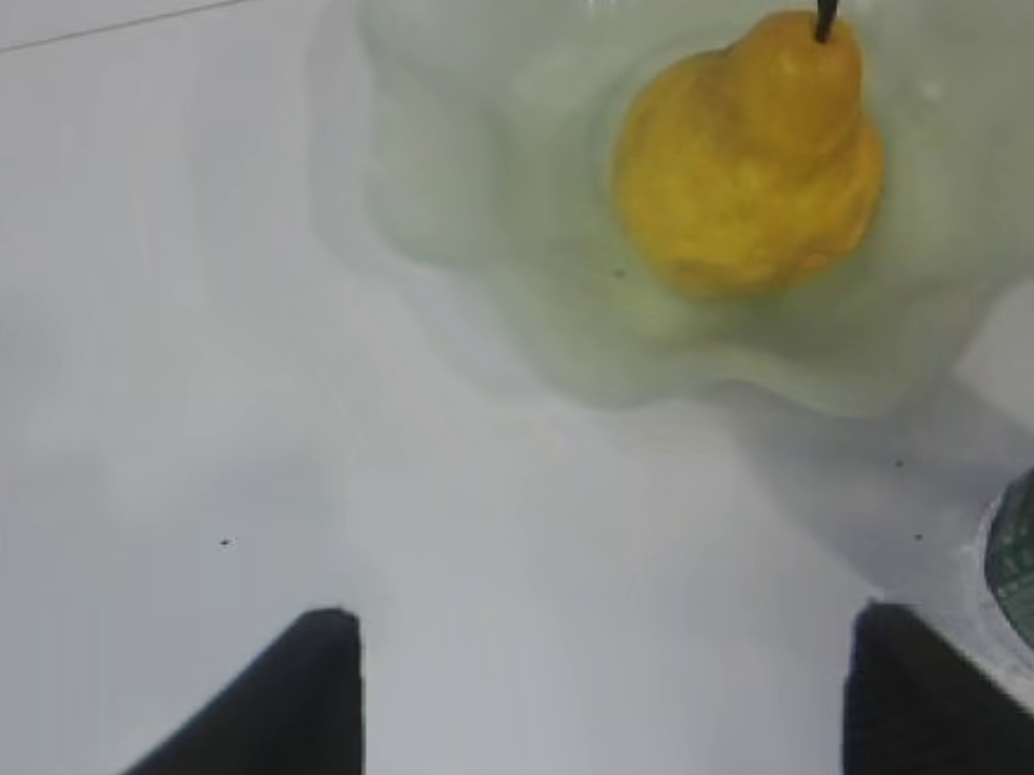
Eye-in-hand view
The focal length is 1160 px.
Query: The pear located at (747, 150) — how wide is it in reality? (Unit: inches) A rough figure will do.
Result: Somewhere near 3 in.
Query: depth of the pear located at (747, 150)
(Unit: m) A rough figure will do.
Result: I'd say 0.30 m.
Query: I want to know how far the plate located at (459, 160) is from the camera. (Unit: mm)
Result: 346 mm or so.
